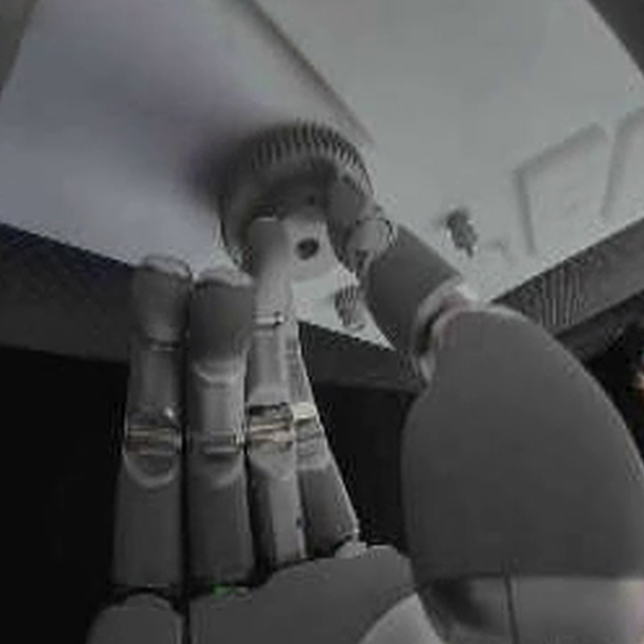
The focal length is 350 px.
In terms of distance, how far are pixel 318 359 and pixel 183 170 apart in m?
0.243

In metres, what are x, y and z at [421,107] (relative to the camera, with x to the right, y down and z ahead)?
(0.033, -0.060, 0.110)

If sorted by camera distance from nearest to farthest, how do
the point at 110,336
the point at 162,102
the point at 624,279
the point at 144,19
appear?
the point at 144,19, the point at 162,102, the point at 110,336, the point at 624,279

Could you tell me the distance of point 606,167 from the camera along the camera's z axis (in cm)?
15.3

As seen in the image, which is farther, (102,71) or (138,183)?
(138,183)

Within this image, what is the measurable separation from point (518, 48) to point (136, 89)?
0.390ft

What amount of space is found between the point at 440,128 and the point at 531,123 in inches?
1.81

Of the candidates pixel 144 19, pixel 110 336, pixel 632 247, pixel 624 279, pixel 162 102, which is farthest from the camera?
pixel 624 279

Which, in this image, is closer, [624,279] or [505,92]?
[505,92]

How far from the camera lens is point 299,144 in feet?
0.377

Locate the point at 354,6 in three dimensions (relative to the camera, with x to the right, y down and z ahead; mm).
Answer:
(6, -64, 75)

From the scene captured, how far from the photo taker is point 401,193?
156mm

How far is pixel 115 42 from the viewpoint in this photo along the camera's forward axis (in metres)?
0.074

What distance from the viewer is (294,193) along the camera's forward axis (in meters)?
0.121

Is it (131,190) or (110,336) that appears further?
(110,336)

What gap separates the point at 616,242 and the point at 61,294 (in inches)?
17.60

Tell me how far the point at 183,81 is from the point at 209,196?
45 millimetres

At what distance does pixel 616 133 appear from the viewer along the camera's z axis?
13.3cm

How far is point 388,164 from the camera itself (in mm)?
138

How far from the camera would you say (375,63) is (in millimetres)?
91

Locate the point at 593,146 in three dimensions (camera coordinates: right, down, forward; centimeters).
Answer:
(13.2, -7.3, 13.4)

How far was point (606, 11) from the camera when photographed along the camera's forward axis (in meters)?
0.055
